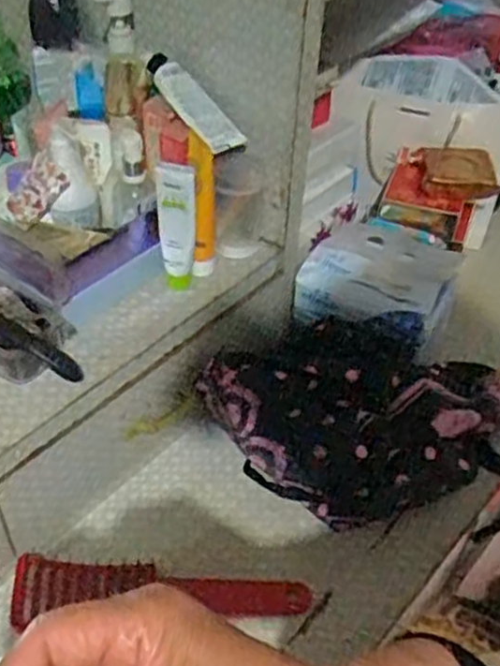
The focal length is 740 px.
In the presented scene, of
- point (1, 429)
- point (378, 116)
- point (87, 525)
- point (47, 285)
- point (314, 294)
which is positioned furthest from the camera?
point (378, 116)

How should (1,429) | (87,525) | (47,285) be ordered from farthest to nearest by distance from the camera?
(87,525), (47,285), (1,429)

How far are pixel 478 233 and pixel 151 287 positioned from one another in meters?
0.528

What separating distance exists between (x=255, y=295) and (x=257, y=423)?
0.481ft

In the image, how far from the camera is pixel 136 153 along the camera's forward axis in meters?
0.653

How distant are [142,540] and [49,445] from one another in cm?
14.7

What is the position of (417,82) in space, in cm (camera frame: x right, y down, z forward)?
(19.3, -29.2, 89.0)

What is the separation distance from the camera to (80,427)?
2.043 ft

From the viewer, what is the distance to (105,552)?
674 mm

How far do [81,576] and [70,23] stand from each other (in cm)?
51.9

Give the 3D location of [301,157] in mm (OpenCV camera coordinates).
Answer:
(47, -163, 698)

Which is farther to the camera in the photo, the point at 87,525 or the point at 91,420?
the point at 87,525

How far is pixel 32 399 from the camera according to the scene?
1.966ft

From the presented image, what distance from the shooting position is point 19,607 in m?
0.612

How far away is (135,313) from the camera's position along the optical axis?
681mm

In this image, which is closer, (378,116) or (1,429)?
(1,429)

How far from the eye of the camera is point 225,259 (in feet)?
2.409

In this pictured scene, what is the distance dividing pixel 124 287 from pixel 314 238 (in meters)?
0.262

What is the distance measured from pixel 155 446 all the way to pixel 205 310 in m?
0.168

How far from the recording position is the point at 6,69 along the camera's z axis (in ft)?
2.255

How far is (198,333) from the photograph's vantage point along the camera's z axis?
702 mm

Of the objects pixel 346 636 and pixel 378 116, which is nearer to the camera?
pixel 346 636

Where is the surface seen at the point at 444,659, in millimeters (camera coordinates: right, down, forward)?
(77, 130, 308)
